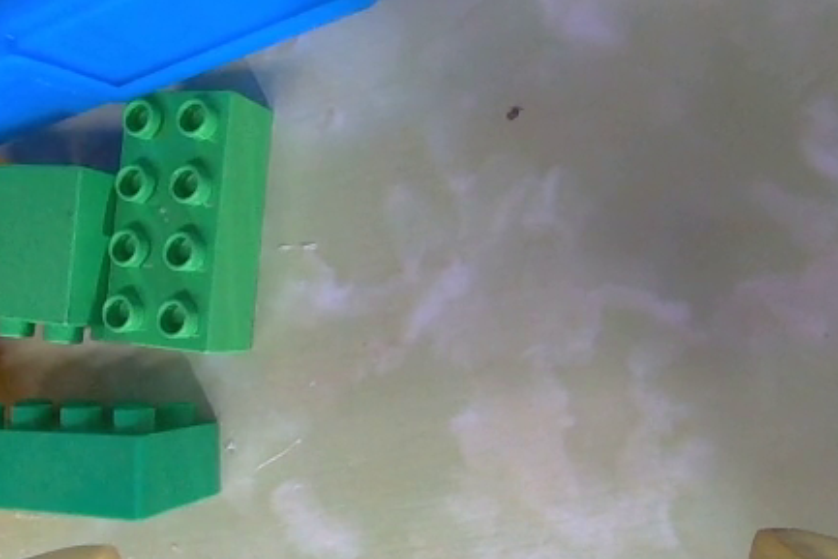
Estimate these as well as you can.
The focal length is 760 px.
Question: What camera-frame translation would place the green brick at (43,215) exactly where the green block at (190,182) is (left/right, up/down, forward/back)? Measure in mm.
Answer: Right 36 mm, then up 8 mm, then back 0 mm

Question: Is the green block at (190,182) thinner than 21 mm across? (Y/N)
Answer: N

